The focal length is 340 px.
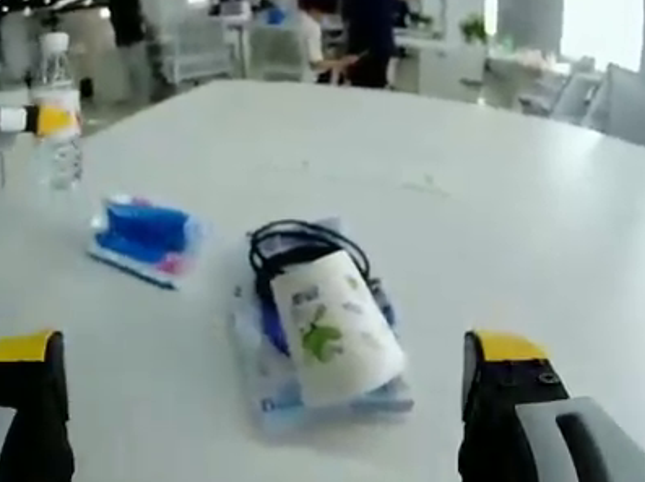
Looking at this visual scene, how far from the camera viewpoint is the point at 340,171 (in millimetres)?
512

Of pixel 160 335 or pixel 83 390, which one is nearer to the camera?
pixel 83 390

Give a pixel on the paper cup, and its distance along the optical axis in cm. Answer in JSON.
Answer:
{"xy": [335, 327], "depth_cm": 18.4}

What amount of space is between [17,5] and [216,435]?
5.780 meters

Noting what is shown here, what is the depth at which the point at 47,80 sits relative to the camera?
0.232m

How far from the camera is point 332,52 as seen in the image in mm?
2342

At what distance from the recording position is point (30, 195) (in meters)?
0.405

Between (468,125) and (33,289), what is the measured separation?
34.00 inches

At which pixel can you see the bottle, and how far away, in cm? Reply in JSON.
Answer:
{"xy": [60, 133], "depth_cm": 26.0}

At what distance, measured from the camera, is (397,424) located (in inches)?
8.36

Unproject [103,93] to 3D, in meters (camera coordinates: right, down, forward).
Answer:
(-2.885, -1.913, 3.587)

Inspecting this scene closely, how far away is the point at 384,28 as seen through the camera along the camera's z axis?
2.199m

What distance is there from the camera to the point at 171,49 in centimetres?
239.2

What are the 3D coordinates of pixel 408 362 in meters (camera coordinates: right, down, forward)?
(0.070, 0.097, 0.255)

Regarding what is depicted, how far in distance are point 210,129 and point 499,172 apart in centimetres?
56.2

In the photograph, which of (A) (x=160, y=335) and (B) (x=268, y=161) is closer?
(A) (x=160, y=335)

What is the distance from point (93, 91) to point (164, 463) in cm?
502.6

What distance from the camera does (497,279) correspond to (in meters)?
0.330

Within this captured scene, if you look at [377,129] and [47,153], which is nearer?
[47,153]
